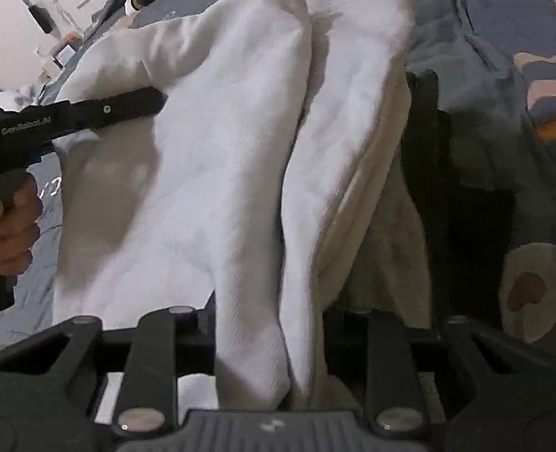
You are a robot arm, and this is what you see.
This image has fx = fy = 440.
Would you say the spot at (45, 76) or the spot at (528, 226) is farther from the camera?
the spot at (45, 76)
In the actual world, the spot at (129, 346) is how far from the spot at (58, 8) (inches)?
about 97.5 inches
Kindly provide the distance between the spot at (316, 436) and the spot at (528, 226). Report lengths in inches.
about 10.2 inches
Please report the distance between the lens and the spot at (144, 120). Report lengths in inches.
about 8.9 inches
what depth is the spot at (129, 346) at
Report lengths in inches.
about 3.3 inches
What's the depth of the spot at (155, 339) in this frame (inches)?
about 3.2 inches
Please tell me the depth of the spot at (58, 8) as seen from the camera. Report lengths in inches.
about 76.6 inches
